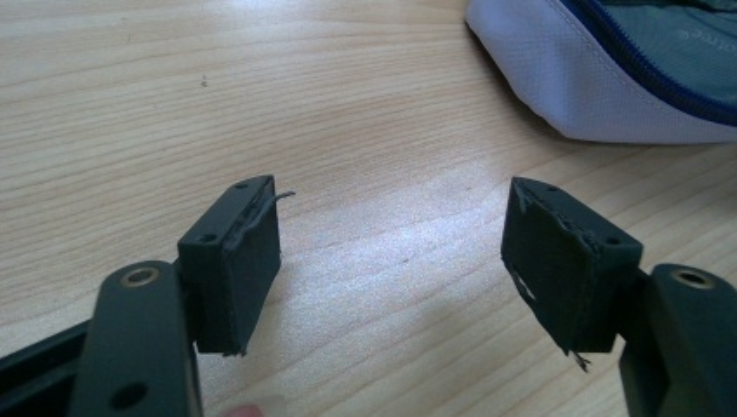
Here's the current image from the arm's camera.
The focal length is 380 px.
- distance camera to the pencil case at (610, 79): 13.0 centimetres.
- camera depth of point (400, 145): 14.9 centimetres.
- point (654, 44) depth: 19.6 centimetres.
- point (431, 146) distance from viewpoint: 15.0 centimetres.
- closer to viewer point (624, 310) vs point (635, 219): Point (624, 310).
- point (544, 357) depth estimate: 11.7 centimetres.
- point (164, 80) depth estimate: 14.6 centimetres.
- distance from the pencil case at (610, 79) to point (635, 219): 5.7 centimetres.
